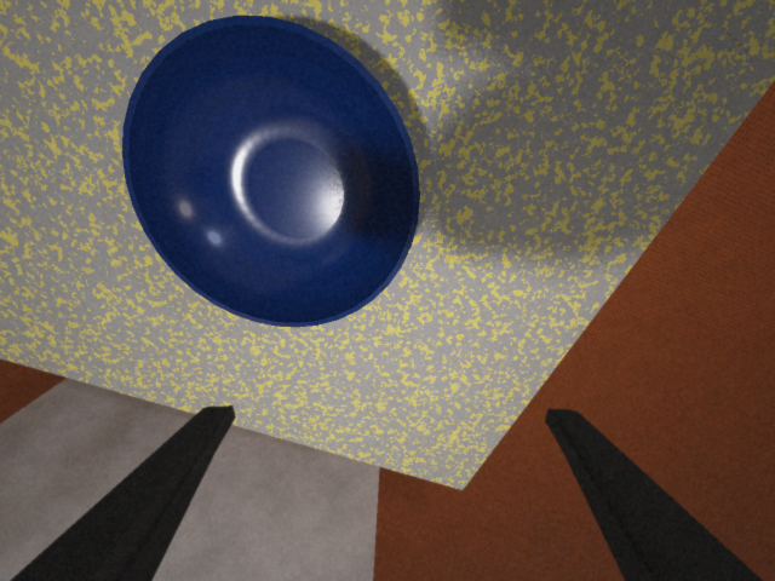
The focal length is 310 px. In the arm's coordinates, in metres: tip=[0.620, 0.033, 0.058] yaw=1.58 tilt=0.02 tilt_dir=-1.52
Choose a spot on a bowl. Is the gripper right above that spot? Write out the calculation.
Bowl: at (270, 171)
Spot straight below the gripper: (394, 255)
Gap right in the picture ≈ -0.073 m
Gap up in the picture ≈ 0.052 m
Picture right, in the arm's axes = (cos(yaw), sin(yaw)) = (cos(1.58), sin(1.58)) = (-0.009, 1.000)
Picture up, in the arm's axes = (-sin(yaw), cos(yaw)) = (-1.000, -0.009)
Move = gap right × picture right + gap up × picture up = -0.073 × (-0.009, 1.000) + 0.052 × (-1.000, -0.009) = (-0.051, -0.073) m
Target = tip + move = (0.620, 0.033) + (-0.051, -0.073) = (0.569, -0.040) m
Length of the move = √((-0.051)² + (-0.073)²) = 0.089 m
Lined up (within 0.02 m)? 0.089 ≥ 0.02, so no
